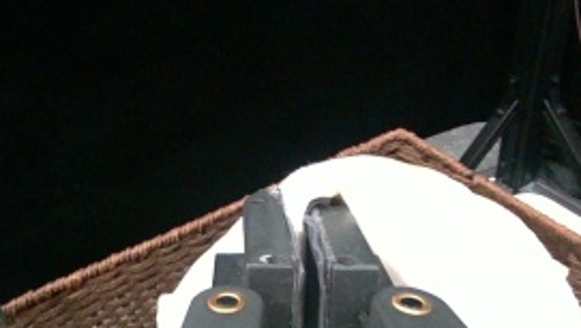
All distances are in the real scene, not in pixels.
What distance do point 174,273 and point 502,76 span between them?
53.14 inches

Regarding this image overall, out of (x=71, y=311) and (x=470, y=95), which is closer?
(x=71, y=311)

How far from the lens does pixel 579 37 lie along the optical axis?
47.97 inches

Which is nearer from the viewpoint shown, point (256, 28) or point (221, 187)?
point (256, 28)

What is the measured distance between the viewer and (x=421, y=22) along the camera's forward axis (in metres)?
1.21

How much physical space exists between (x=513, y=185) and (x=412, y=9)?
2.096 ft

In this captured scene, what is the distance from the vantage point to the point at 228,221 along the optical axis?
0.37m

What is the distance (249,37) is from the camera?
1005 millimetres

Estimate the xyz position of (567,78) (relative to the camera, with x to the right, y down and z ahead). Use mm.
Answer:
(710, -219, 1293)

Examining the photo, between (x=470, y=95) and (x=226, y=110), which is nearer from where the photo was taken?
(x=226, y=110)

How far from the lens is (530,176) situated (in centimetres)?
146.4

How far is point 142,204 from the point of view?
1.06m

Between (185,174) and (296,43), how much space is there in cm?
39.1

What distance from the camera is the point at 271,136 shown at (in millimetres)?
1152

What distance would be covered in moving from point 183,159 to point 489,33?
902 millimetres

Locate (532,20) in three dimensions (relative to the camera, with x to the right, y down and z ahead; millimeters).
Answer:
(567, -336, 1181)

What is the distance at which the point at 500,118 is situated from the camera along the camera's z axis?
1.35m
